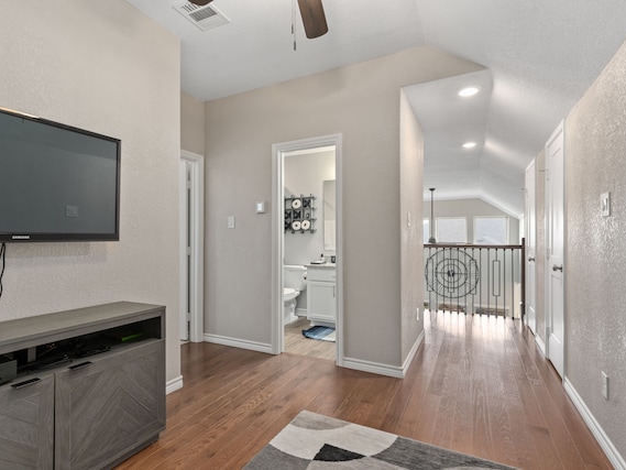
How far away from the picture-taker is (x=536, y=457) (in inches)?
75.6

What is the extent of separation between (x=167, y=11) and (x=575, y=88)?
2.77 meters

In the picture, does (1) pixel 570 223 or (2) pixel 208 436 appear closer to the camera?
(2) pixel 208 436

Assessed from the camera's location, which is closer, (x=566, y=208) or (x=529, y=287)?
(x=566, y=208)

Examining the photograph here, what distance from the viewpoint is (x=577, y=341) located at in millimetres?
2551

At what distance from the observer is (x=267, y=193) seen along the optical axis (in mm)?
3536

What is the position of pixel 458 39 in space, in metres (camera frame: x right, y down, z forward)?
(1.03, -1.40, 2.56)

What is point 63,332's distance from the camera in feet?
4.95

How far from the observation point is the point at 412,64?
294cm

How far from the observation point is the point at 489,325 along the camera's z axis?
487 centimetres

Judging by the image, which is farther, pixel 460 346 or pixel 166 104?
pixel 460 346

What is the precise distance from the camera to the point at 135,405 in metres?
1.80

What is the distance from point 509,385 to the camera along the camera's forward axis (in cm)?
287

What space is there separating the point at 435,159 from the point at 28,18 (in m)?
5.29

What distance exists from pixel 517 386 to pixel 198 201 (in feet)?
11.2

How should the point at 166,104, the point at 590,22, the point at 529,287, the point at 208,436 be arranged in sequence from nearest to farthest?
1. the point at 590,22
2. the point at 208,436
3. the point at 166,104
4. the point at 529,287

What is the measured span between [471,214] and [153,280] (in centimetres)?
993

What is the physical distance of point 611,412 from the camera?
1922 millimetres

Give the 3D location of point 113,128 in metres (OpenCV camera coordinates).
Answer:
(-1.29, -0.69, 2.21)

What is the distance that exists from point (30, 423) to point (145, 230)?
52.0 inches

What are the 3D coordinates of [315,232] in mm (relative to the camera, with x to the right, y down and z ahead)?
(23, -32, 5268)

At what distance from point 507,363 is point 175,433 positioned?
2.95m

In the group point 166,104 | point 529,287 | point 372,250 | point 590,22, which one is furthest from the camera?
point 529,287
